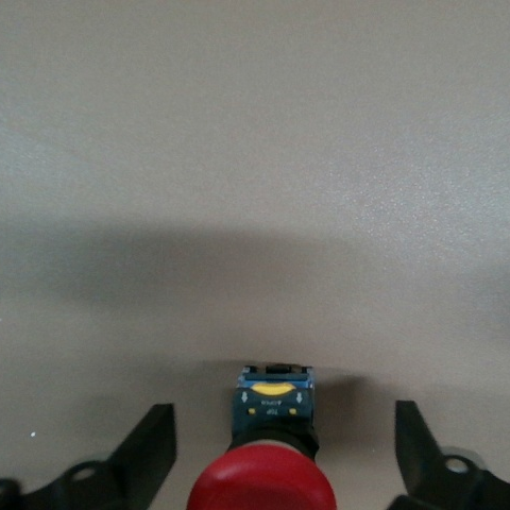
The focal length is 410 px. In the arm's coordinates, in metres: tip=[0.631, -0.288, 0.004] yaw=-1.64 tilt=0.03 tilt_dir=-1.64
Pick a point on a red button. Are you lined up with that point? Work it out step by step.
Red button: pixel (256, 477)
Going straight down, the gripper lands at: (287, 401)
Gap right in the image ≈ -0.005 m
Gap up in the image ≈ 0.014 m (measured in the arm's xy plane; from this camera angle, the point appears below the landing spot)
Image right, in the arm's axes = (cos(yaw), sin(yaw)) = (cos(-1.64), sin(-1.64)) = (-0.069, -0.998)
Image up, in the arm's axes = (-sin(yaw), cos(yaw)) = (0.998, -0.069)
Move = gap right × image right + gap up × image up = -0.005 × (-0.069, -0.998) + 0.014 × (0.998, -0.069) = (0.014, 0.004) m
New position = tip + move = (0.631, -0.288) + (0.014, 0.004) = (0.645, -0.284) m
Length of the move = √(0.014² + 0.004²) = 0.015 m
Lined up (within 0.02 m)? 0.015 < 0.02, so yes
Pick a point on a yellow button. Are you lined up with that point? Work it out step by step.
Yellow button: pixel (265, 388)
Going straight down, the gripper lands at: (287, 401)
Gap right in the image ≈ -0.005 m
Gap up in the image ≈ 0.021 m
Image right, in the arm's axes = (cos(yaw), sin(yaw)) = (cos(-1.64), sin(-1.64)) = (-0.069, -0.998)
Image up, in the arm's axes = (-sin(yaw), cos(yaw)) = (0.998, -0.069)
Move = gap right × image right + gap up × image up = -0.005 × (-0.069, -0.998) + 0.021 × (0.998, -0.069) = (0.021, 0.004) m
New position = tip + move = (0.631, -0.288) + (0.021, 0.004) = (0.652, -0.284) m
Length of the move = √(0.021² + 0.004²) = 0.021 m
Lined up (within 0.02 m)? 0.021 ≥ 0.02, so no
